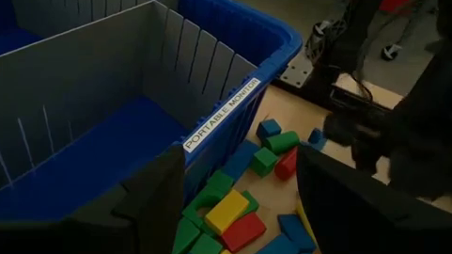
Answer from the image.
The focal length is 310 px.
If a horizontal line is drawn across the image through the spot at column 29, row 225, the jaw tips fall above it.
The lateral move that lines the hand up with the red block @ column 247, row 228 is 31 millimetres to the right.
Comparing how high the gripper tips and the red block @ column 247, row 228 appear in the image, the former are higher.
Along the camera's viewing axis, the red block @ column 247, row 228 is 398 millimetres out.
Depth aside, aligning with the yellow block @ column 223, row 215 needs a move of 1 millimetre to the left and 210 millimetres down.
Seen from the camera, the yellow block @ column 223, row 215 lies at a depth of 391 millimetres.
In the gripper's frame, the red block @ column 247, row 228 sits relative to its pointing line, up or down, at 230 millimetres down.
